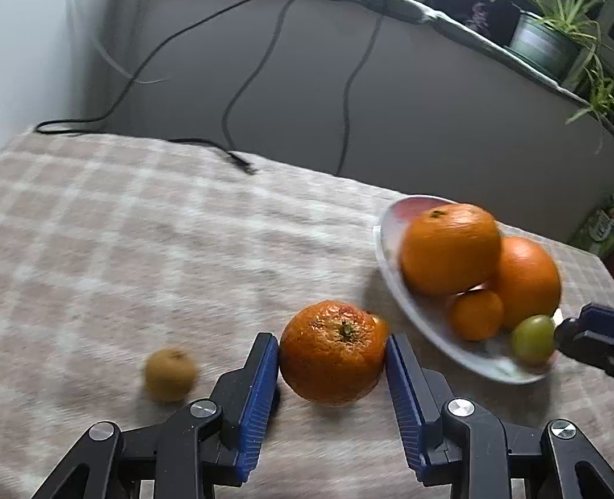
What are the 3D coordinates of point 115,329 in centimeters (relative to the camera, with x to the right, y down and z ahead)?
(-10.2, 4.2, 16.2)

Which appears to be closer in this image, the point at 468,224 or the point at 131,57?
the point at 468,224

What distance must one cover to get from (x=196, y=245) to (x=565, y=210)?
0.92m

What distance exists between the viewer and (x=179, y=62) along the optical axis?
1.512ft

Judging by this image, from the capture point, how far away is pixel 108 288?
176 millimetres

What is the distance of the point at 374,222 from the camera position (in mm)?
298

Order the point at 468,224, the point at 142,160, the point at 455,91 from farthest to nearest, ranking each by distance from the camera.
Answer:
the point at 455,91, the point at 142,160, the point at 468,224

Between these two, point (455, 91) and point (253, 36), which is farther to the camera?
point (455, 91)

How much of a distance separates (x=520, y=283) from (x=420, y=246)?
79 mm

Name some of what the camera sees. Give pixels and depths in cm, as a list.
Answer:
- mandarin [332,353]: 10.9 cm
- checked tablecloth [111,227]: 20.7 cm

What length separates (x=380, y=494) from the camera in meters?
0.14

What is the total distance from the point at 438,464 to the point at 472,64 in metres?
0.61

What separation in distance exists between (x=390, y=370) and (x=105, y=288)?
0.523 ft

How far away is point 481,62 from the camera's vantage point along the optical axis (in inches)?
18.96

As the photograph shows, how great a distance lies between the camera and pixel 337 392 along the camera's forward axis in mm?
110

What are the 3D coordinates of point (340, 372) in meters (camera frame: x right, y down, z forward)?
(0.010, 0.040, 0.108)

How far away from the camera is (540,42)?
0.49 metres

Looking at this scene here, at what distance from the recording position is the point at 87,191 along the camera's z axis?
0.22 m
